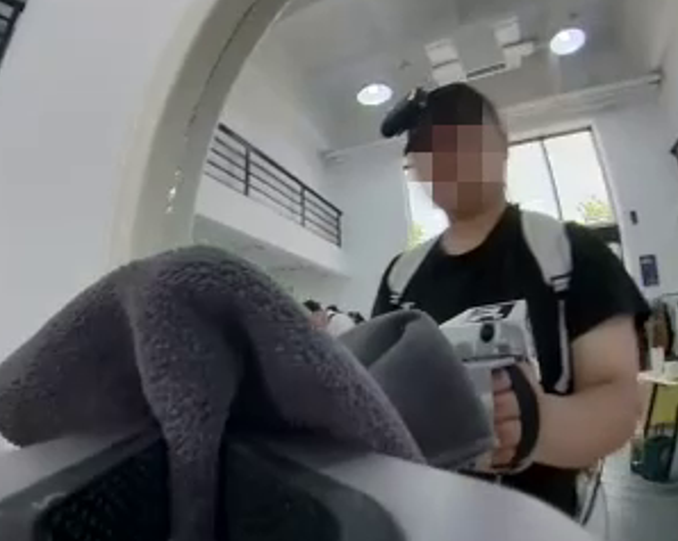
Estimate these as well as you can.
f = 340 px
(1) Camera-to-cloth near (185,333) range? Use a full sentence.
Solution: The distance from the camera to the cloth near (185,333) is 0.084 m.
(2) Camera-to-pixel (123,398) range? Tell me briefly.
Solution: The distance from the camera to pixel (123,398) is 0.084 m.
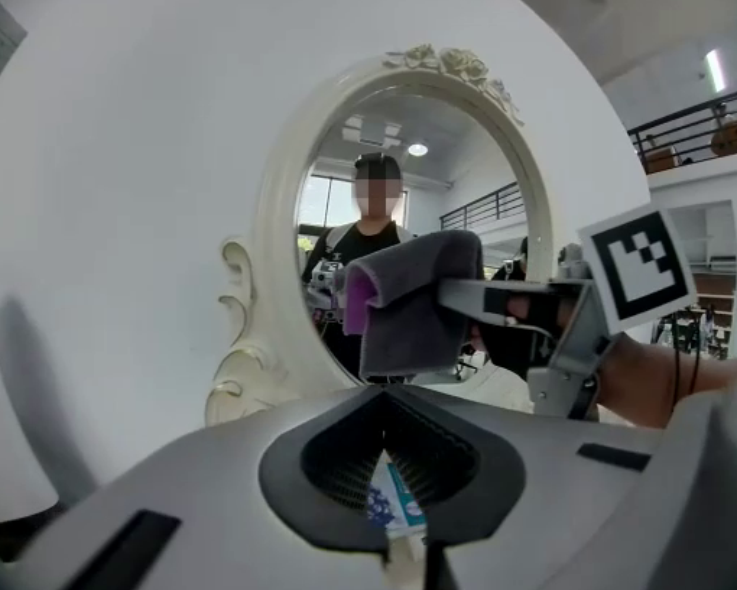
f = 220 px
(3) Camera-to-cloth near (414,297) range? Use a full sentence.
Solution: The distance from the camera to the cloth near (414,297) is 0.188 m.
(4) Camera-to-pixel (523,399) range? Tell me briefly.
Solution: The distance from the camera to pixel (523,399) is 0.352 m.
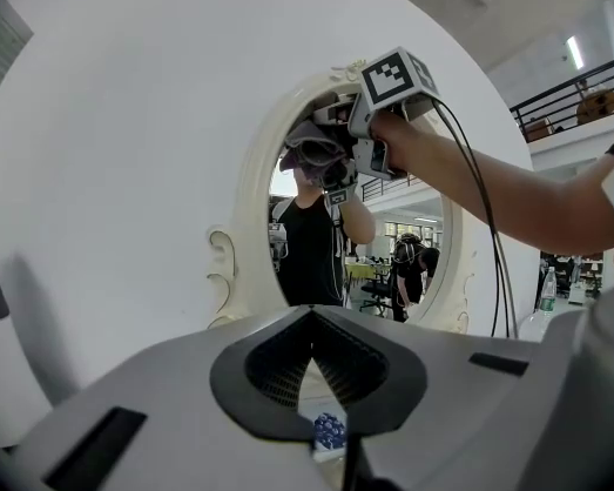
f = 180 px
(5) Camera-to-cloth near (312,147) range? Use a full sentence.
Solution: The distance from the camera to the cloth near (312,147) is 0.276 m.
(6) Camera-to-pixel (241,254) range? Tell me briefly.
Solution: The distance from the camera to pixel (241,254) is 0.242 m.
